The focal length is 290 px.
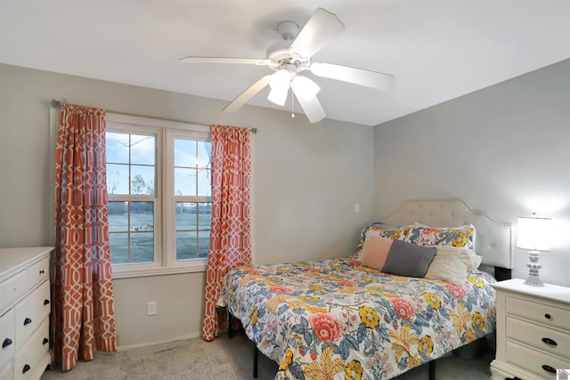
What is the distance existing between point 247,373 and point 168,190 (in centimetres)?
169

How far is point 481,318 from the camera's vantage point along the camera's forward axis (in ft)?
7.21

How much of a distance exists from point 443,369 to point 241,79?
2.87 m

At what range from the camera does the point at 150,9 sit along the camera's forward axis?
1593 mm

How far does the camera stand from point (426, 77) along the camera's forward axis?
247cm

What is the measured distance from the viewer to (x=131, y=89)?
2588mm

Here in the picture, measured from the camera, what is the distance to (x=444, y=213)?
2957mm

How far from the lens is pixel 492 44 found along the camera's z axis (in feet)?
6.47

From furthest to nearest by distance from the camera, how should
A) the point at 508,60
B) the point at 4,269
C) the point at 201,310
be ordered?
the point at 201,310 → the point at 508,60 → the point at 4,269

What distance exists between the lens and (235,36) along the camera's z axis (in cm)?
185

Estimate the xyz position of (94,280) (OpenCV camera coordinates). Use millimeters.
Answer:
(-1570, 750, 2369)

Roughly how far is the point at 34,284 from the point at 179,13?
1.94 m

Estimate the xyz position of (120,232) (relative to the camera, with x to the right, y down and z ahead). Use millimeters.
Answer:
(-1493, 389, 2607)

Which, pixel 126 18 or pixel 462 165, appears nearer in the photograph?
pixel 126 18

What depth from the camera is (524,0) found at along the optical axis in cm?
154

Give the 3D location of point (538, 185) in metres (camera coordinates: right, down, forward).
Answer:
(2.05, -0.04, 2.32)

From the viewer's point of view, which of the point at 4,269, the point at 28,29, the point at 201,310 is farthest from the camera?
the point at 201,310

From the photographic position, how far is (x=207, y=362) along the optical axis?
2295mm

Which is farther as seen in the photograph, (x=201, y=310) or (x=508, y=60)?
(x=201, y=310)

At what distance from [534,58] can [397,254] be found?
185cm

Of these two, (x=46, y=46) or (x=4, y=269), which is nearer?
(x=4, y=269)

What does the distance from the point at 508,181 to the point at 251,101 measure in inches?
99.0

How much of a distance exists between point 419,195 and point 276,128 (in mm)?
1795
